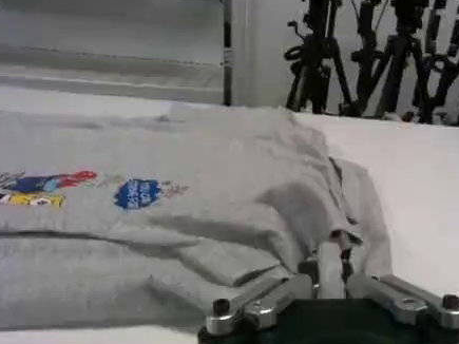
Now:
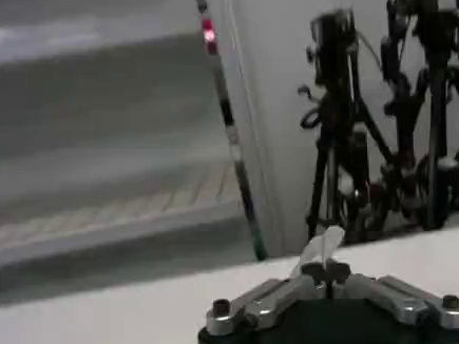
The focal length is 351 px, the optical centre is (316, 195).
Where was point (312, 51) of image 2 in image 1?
out of view
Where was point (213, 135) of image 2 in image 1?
[210, 42]
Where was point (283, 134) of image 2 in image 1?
[270, 61]
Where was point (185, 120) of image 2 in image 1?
[188, 21]
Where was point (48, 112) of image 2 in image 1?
out of view
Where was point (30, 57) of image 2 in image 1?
out of view
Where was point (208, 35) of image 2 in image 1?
out of view
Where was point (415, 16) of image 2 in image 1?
out of view
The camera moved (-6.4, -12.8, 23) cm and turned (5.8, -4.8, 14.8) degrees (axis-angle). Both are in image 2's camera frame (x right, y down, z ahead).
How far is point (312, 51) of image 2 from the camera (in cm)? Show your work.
In image 1: out of view, so can't triangulate
Depth by eye ≈ 82.9 cm
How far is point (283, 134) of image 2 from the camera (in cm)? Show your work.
In image 1: (270, 61)
Lens distortion: small
Without the rotation = (270, 61) rotated by (-5.8, 4.8, -14.8) degrees = (273, 113)
Disparity in y = 113 - 134 = -21 px
Pixels from centre = 113 - 195 = -82 px
Depth = (focal length · move down - pixels from centre · move ahead) / disparity = (351 · (-12.8) - (-82) · 23) / (-21) = (-4492.8 - (-1886)) / (-21) = -2606.8 / (-21) = 124.1 cm
